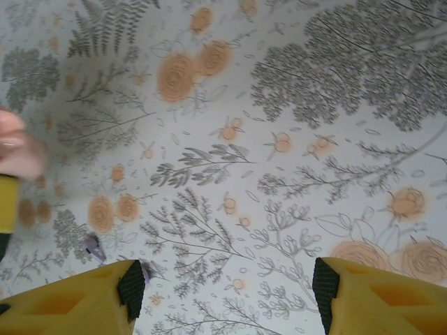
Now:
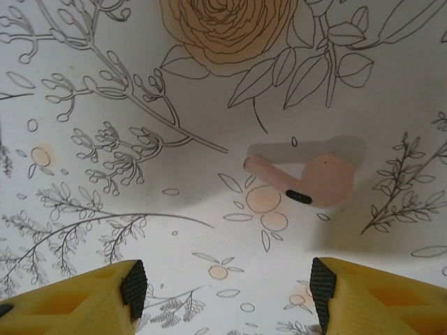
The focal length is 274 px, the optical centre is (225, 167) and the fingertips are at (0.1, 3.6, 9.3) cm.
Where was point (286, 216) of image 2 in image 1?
out of view
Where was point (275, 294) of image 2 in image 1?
out of view
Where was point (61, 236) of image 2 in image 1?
[222, 324]
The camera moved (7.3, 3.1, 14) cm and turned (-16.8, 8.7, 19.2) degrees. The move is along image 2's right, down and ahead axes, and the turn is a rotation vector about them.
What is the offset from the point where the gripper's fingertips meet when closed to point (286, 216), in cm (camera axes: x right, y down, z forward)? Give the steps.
Same point in image 1: out of view, so can't triangulate
Depth ~ 9.9 cm
Right of the camera = (x - centre x) * depth / focal length = (286 - 225) * 9.9 / 274 = 2.2 cm
Down from the camera = (y - centre y) * depth / focal length = (216 - 167) * 9.9 / 274 = 1.8 cm
Offset = (right, down, depth) - fingertips = (2.2, 1.8, 9.9) - (0.1, 3.6, 9.3) = (2.1, -1.8, 0.6) cm
Between the fingers? maybe
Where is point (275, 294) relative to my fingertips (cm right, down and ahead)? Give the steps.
Same point in image 1: out of view, so can't triangulate
Depth ~ 11.5 cm
Right of the camera = (x - centre x) * depth / focal length = (275 - 225) * 11.5 / 274 = 2.1 cm
Down from the camera = (y - centre y) * depth / focal length = (294 - 167) * 11.5 / 274 = 5.3 cm
Offset = (right, down, depth) - fingertips = (2.1, 5.3, 11.5) - (0.1, 3.6, 9.3) = (2.0, 1.7, 2.2) cm
Between the fingers? no
